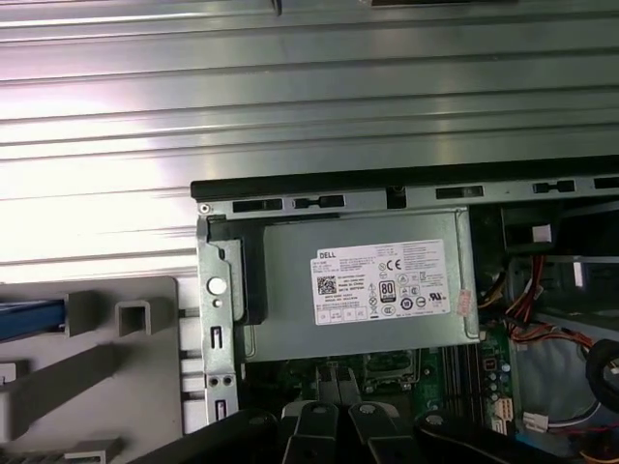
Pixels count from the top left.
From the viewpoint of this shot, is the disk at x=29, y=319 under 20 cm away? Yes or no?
no

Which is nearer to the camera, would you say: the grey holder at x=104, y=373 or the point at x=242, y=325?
the point at x=242, y=325

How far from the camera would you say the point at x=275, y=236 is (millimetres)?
approximately 216 mm

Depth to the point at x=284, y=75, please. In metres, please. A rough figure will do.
approximately 0.38 m

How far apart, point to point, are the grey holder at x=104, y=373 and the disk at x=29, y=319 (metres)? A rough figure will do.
approximately 0.09 m

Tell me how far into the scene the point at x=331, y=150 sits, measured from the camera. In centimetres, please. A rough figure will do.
approximately 38 cm

